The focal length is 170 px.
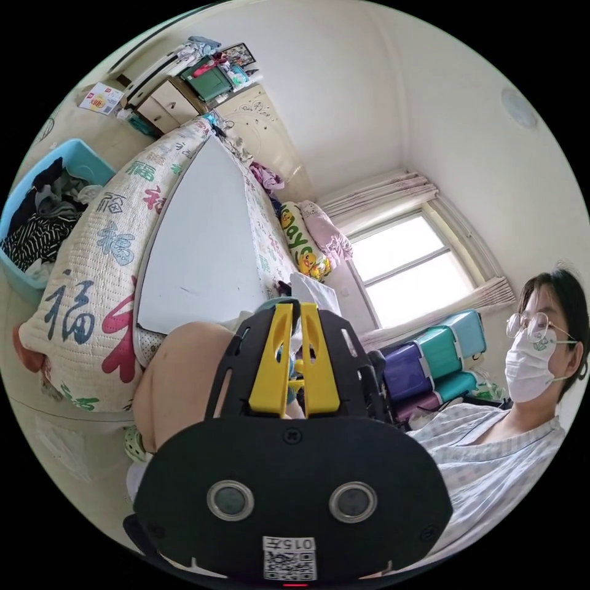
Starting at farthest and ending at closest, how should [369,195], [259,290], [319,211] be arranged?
[369,195]
[319,211]
[259,290]

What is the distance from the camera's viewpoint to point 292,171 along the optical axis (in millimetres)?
1985

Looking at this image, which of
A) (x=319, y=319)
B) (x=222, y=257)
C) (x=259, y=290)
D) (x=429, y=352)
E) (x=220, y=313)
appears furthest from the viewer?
(x=429, y=352)

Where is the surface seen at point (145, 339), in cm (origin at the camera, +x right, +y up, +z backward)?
(-23.7, -5.9, -20.4)

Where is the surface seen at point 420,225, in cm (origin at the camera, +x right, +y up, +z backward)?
(190.7, 117.7, -210.6)

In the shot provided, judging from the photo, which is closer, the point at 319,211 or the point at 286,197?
the point at 319,211

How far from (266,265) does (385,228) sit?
224.6 cm

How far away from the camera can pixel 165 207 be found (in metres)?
0.326

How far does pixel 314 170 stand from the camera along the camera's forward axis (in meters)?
2.099

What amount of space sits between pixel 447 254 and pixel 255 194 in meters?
2.589

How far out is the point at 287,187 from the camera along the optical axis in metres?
2.161

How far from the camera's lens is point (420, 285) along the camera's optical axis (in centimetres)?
190.5

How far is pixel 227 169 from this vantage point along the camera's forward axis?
2.852 ft

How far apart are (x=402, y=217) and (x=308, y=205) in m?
1.553

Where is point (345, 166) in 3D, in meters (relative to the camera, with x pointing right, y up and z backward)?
(0.745, 2.077, -2.108)

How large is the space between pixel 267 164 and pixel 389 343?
250.4 centimetres

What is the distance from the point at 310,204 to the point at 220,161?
122.2 cm

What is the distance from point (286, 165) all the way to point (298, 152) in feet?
0.863

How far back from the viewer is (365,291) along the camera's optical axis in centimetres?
207.0

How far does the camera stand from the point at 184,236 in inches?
14.60

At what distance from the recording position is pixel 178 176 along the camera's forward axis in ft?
1.385

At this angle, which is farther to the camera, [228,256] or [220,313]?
[228,256]

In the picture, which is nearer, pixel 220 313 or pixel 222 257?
pixel 220 313
